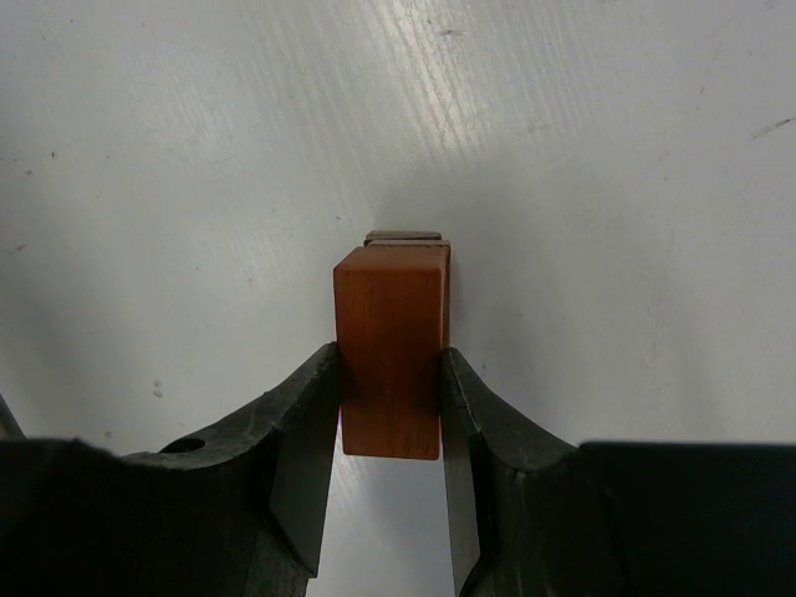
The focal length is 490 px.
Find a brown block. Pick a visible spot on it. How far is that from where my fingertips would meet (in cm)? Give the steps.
Where the fingertips would meet: pixel (389, 357), depth ≈ 14.9 cm
Brown block: pixel (391, 289), depth ≈ 13.4 cm
Ahead = object depth − fingertip depth = 13.4 − 14.9 = -1.5 cm
Right of the fingertips ≈ 0.1 cm
Down from the fingertips ≈ -2.1 cm
Straight-line distance = √(ahead² + right² + down²) = √((-1.5)² + 0.1² + (-2.1)²) = 2.6 cm
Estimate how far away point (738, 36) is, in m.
0.184
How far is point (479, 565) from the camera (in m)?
0.070
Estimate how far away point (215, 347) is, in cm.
23.3
